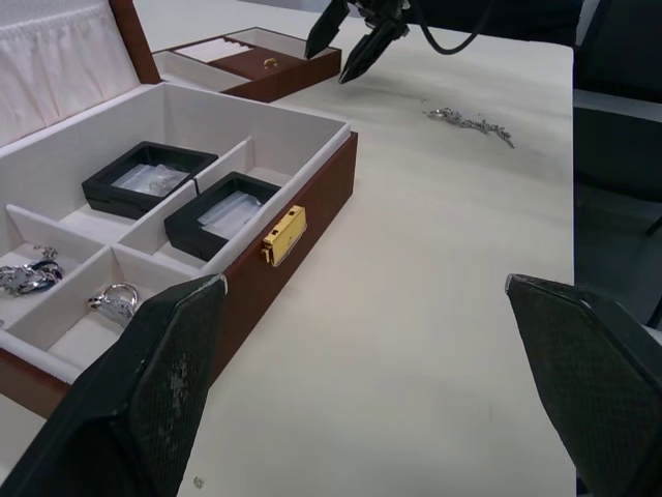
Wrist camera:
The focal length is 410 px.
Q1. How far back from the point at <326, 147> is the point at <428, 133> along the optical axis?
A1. 15.2 cm

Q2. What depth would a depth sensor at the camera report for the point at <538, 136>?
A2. 40.2 cm

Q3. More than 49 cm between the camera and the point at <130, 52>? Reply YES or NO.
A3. NO

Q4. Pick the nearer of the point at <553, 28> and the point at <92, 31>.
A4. the point at <92, 31>

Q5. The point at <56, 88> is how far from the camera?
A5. 27.7 cm

